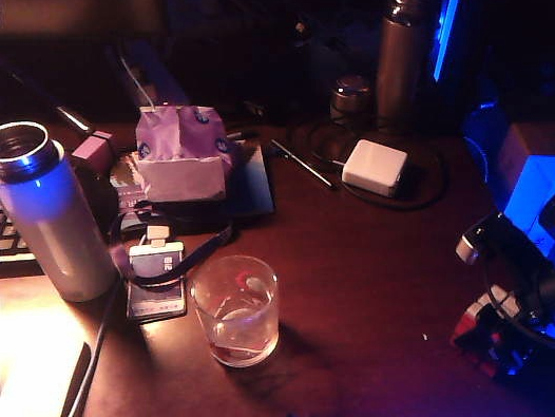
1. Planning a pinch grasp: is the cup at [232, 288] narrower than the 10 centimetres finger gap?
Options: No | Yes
Yes
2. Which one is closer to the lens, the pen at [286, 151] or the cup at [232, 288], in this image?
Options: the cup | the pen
the cup
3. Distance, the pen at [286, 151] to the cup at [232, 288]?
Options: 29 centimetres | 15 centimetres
29 centimetres
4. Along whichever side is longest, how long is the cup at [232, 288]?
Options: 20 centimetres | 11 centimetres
11 centimetres
